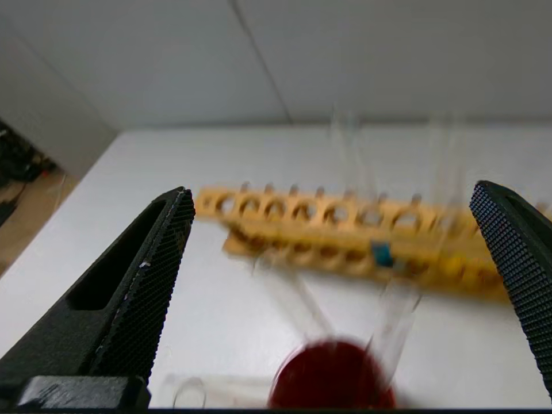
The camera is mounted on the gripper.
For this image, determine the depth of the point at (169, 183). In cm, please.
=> 59.0cm
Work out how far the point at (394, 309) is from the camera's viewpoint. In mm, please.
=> 332mm
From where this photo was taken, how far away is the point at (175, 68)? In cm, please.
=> 54.3cm
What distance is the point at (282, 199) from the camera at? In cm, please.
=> 34.5cm
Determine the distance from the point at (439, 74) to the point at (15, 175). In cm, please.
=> 277.1cm
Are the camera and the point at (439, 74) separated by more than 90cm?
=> No
